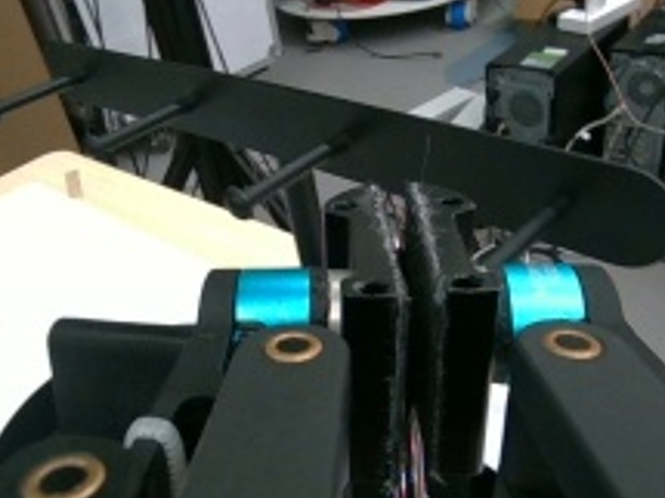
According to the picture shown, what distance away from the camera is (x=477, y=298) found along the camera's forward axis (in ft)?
0.280

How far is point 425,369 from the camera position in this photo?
9.3 centimetres

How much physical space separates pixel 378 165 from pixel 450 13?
9.232 ft

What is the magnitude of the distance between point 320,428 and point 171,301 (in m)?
0.403

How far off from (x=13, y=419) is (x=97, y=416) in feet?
0.231

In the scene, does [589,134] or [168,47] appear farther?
[589,134]

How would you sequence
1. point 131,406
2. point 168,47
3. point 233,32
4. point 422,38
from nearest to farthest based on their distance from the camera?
point 131,406
point 168,47
point 233,32
point 422,38

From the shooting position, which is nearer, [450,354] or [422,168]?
[450,354]

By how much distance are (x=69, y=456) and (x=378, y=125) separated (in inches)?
5.36

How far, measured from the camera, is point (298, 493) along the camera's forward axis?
54mm

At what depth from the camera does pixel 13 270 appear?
515 millimetres

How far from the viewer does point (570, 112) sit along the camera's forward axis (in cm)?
149.7

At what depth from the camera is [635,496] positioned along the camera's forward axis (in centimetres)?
5.3

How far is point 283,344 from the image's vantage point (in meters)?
0.076

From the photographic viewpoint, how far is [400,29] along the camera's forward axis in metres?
2.845

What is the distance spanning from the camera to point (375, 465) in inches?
3.60

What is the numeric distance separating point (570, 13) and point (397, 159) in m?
1.541

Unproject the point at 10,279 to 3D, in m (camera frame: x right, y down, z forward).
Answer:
(-0.241, 0.024, 0.505)

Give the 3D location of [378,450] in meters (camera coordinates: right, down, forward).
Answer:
(0.006, 0.028, 0.091)

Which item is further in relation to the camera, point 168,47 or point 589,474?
point 168,47

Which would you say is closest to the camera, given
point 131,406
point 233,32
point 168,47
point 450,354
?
point 450,354

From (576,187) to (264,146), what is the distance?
0.100m

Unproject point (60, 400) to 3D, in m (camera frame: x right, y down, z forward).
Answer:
(-0.123, 0.069, 0.303)
